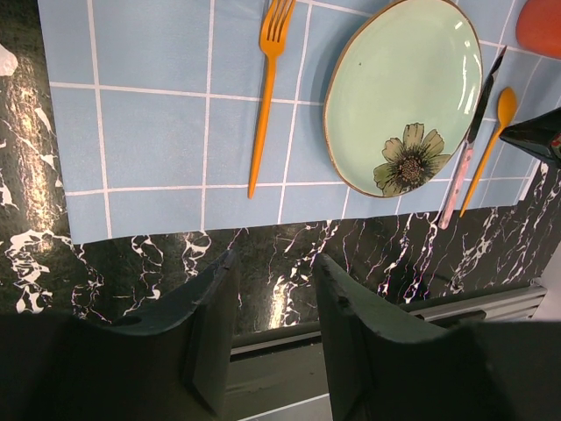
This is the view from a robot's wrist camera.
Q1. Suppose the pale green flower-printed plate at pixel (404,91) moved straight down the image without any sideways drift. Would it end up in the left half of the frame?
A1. no

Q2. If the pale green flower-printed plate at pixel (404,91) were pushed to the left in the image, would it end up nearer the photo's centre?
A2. yes

